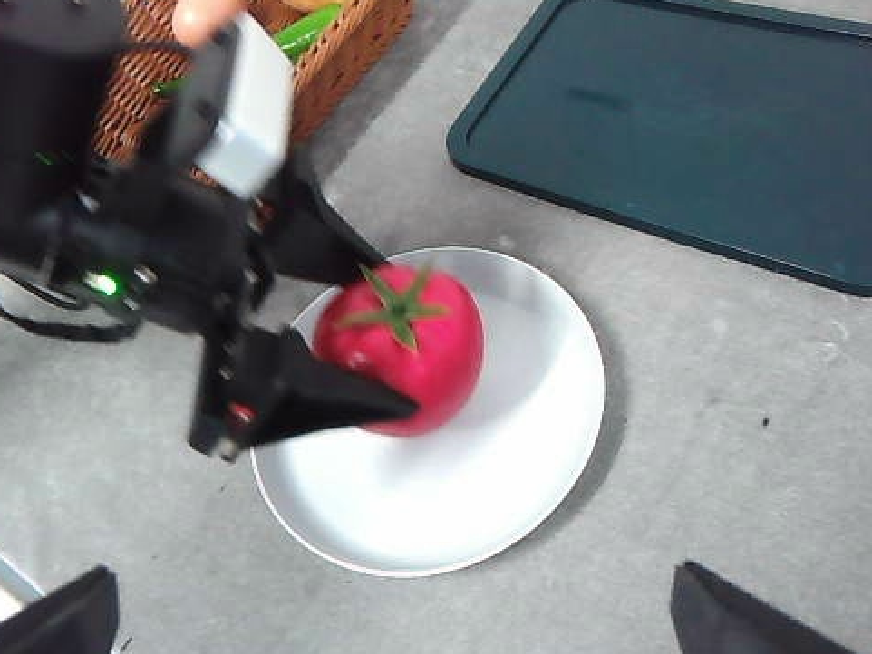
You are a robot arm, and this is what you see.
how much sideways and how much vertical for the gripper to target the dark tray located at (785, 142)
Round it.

8 inches to the right and 2 inches up, roughly.

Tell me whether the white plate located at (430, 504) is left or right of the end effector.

Right, no doubt.

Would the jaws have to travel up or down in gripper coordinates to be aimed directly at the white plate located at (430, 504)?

To aim directly at the white plate located at (430, 504), the end effector must shift, in its own frame, down.

